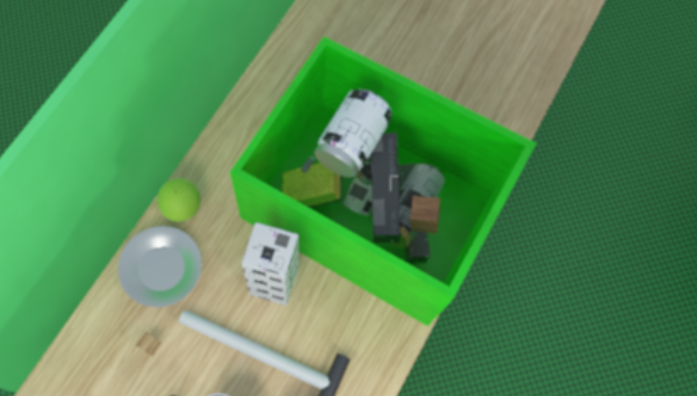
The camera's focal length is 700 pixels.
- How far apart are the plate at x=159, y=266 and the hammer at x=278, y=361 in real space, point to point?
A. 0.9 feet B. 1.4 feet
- A
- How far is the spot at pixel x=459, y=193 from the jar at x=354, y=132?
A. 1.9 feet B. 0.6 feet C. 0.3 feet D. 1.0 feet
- D
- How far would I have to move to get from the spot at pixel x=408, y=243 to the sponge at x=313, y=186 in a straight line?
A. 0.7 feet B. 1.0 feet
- A
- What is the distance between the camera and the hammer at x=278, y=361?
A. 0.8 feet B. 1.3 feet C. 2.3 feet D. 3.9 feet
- D
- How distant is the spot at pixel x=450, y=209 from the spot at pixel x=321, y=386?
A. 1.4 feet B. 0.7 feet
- A
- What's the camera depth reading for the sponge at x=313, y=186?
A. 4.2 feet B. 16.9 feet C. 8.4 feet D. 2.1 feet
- A
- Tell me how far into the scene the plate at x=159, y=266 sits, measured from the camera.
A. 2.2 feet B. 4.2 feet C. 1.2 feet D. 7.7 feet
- B
